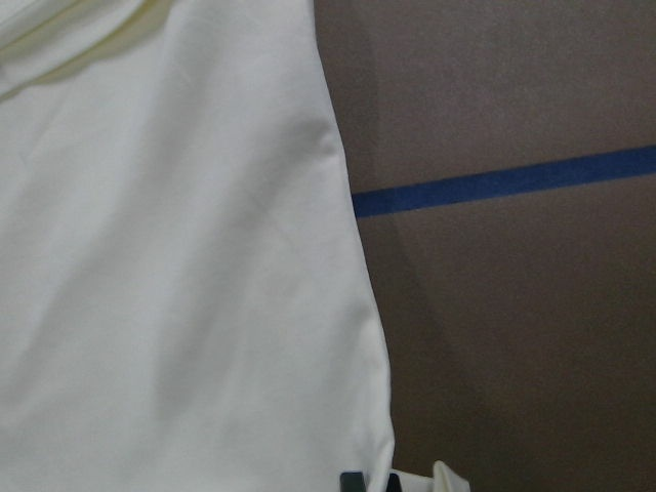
### How far off is the fabric at pixel x=175, y=288 from whoever took this picture in millimetres?
Approximately 195 millimetres.

### Give me the depth of pixel x=329, y=46. Measure in millimetres.
I'd estimate 201 millimetres.

### Depth to pixel x=423, y=115, please. Measure in millimetres.
Depth: 187 millimetres.

### For this image, is the camera closer to pixel x=92, y=126 or not, when compared with pixel x=349, y=406? (Y/N)
N

### Find the real distance, not the image one, between pixel x=491, y=120 and the fabric at pixel x=175, y=288. Measure in millimetres.
Best guess: 142 millimetres.

### how far away is pixel x=491, y=120 from the camera in this shot
Measure in millimetres.
About 181 millimetres.

### please estimate depth for pixel x=432, y=172
Measure in millimetres.
Roughly 183 millimetres.

